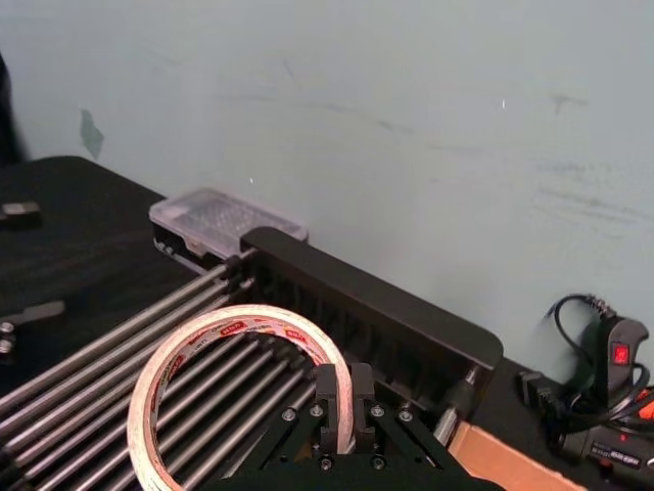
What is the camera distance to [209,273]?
0.313m

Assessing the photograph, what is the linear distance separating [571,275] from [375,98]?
0.203 meters

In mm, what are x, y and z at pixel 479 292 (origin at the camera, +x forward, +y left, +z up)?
(348, -130, -35)

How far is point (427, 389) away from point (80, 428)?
23.4 cm

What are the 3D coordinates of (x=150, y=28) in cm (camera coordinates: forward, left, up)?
(45.0, 20.2, 25.2)

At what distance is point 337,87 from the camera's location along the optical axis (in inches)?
13.47

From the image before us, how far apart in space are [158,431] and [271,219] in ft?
0.774

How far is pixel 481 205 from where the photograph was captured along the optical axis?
1.022 feet

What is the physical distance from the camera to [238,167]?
465 millimetres

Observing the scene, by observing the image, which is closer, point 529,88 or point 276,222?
point 529,88

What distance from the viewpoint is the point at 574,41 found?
23.4 cm

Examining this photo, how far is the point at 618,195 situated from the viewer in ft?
0.835

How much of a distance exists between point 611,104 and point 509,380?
22.3 centimetres

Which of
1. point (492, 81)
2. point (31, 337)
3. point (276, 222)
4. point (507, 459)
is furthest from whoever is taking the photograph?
point (276, 222)

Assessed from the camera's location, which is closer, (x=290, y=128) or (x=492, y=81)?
(x=492, y=81)

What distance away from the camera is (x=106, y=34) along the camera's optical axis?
0.502 m

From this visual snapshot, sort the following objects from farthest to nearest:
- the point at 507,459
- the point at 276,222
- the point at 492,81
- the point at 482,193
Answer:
the point at 276,222 > the point at 482,193 > the point at 492,81 > the point at 507,459

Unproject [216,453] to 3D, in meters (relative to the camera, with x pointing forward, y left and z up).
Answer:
(0.259, 0.074, -0.131)

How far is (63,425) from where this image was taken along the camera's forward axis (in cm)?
25.1

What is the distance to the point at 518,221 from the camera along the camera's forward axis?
300 millimetres

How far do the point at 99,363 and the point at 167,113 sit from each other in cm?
35.1

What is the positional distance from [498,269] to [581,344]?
0.277ft
